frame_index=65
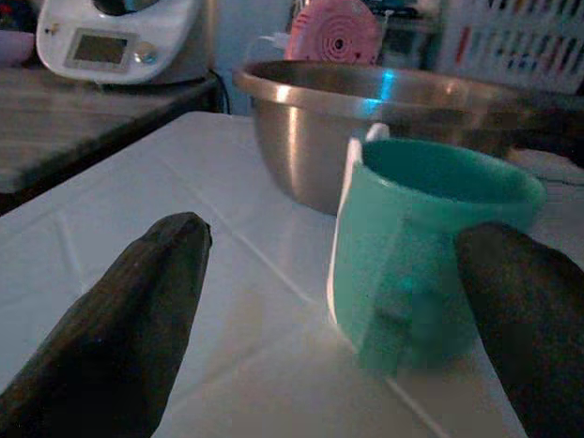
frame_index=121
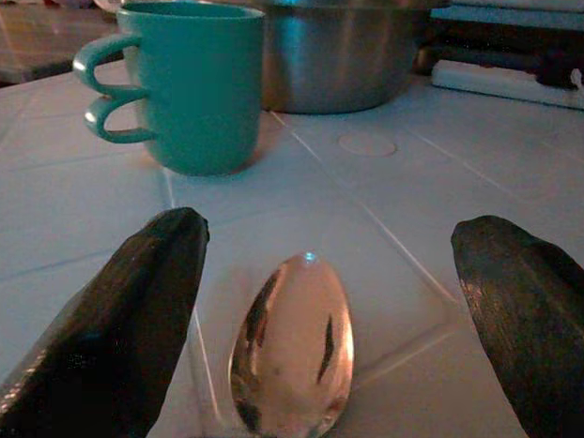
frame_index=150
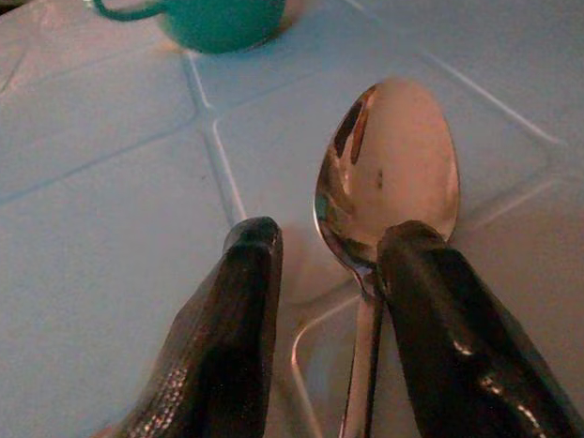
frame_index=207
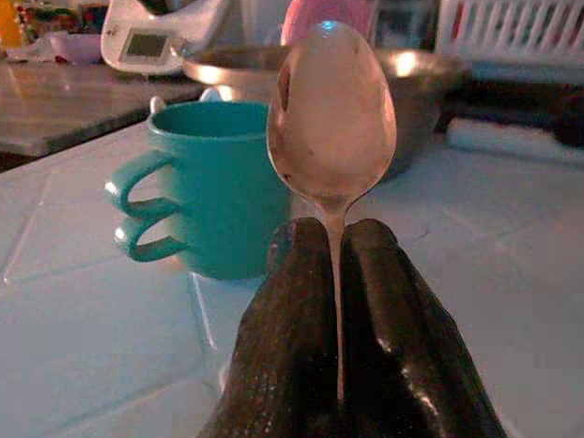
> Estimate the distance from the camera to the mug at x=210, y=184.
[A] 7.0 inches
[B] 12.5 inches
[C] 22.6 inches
A
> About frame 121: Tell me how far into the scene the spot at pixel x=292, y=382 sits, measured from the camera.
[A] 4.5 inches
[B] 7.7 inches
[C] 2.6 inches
A
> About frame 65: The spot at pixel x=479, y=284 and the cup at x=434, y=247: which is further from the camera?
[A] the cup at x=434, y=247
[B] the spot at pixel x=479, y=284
A
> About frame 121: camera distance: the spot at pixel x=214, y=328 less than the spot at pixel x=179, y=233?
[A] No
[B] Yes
A
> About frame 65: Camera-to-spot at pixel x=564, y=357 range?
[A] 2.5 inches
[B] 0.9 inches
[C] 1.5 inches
A
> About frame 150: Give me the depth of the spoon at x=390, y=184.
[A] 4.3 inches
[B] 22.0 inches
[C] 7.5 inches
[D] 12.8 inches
A
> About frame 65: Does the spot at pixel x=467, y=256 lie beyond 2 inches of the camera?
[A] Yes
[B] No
A
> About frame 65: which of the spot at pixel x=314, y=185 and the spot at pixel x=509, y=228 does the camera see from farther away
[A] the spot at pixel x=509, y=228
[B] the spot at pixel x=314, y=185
B
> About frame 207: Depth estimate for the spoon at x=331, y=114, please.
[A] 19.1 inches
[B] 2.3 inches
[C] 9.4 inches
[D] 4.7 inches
D
